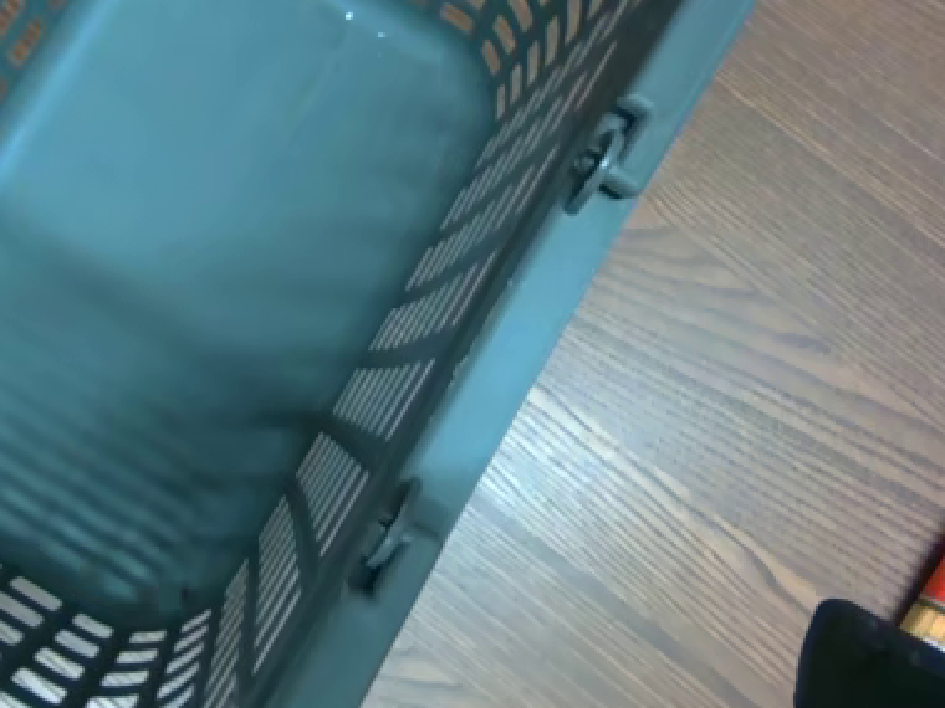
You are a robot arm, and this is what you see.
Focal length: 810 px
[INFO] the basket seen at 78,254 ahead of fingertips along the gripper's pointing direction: 0.346 meters
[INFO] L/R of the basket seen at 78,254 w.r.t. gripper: left
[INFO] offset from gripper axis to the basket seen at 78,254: left 0.154 meters, down 0.068 meters
